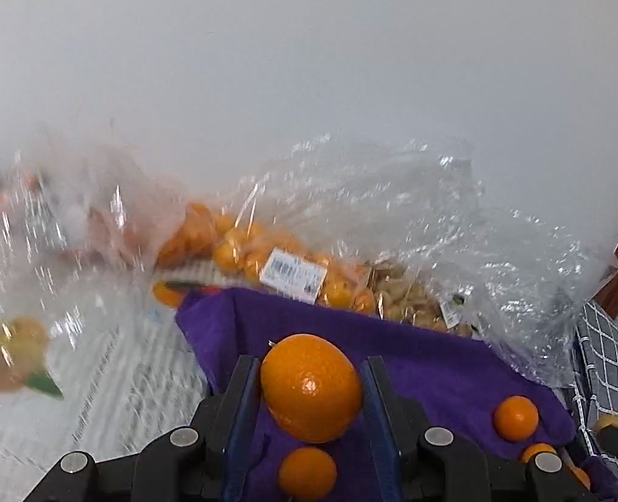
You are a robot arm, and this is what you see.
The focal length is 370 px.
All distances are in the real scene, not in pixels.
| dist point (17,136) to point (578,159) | 821 mm |
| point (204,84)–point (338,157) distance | 173 mm |
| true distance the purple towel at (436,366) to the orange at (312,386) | 261 mm |
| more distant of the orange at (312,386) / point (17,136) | Point (17,136) |
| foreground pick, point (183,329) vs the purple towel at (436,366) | Point (183,329) |
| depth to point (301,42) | 369 mm |
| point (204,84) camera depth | 376 mm |
